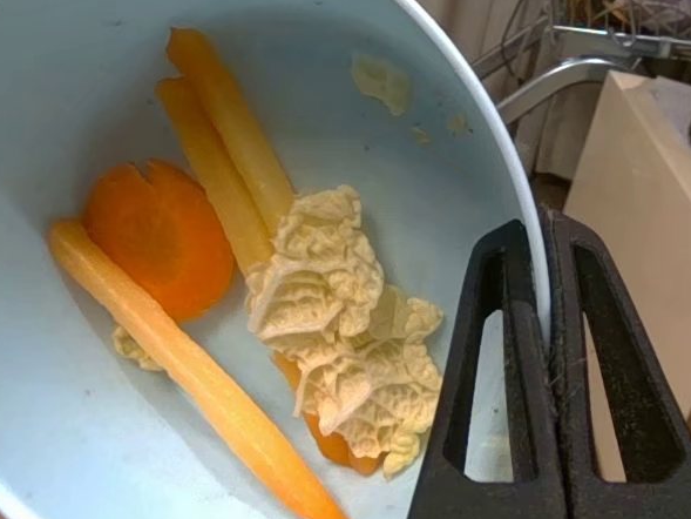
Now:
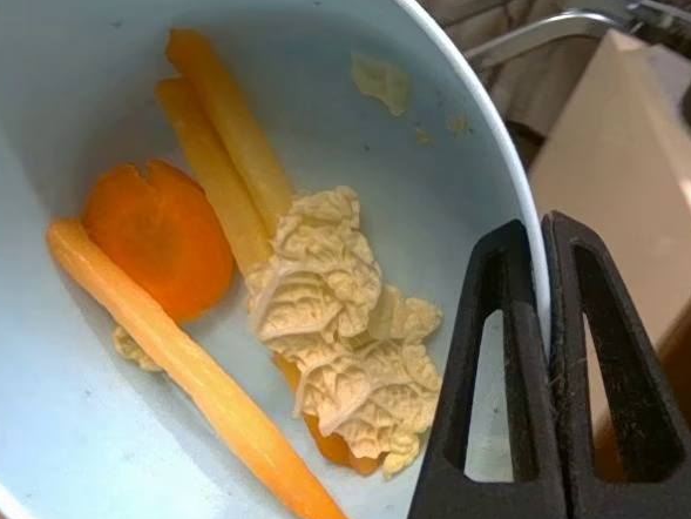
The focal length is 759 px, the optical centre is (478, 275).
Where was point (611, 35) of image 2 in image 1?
[612, 76]
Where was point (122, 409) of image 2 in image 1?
moved
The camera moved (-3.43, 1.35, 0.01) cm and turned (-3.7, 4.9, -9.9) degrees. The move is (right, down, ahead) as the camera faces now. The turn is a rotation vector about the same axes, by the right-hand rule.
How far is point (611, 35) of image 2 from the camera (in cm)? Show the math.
Match in image 1: (612, 76)
Lens distortion: small
With the camera's turn undone = (612, 76) rotated by (3.7, -4.9, 9.9) degrees = (584, 47)
Parallax in x = 584 - 611 = -27 px
Pixels from centre = 584 - 478 = 106 px
Depth = (focal length · move right - pixels from centre · move ahead) / parallax = (759 · (-3.43) - 106 · 0.01) / (-27) = (-2603.37 - 1.06) / (-27) = -2604.43 / (-27) = 96.5 cm
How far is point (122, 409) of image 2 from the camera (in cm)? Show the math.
Match in image 1: it moved, so can't triangulate
Estimated depth ≈ 17.0 cm
